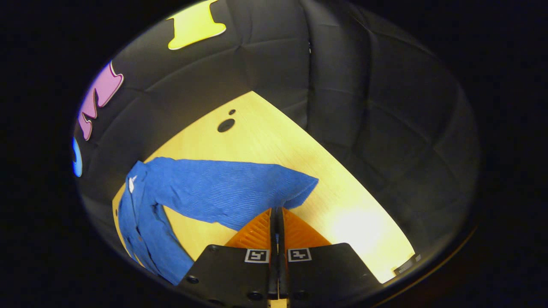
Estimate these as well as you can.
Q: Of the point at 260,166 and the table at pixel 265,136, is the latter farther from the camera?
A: yes
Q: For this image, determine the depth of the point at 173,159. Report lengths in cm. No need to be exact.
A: 31cm
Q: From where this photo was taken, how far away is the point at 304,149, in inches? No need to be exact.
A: 10in
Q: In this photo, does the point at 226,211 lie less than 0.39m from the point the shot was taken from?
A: yes
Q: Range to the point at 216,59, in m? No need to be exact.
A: 0.26m
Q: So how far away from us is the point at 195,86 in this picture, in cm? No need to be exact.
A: 30cm
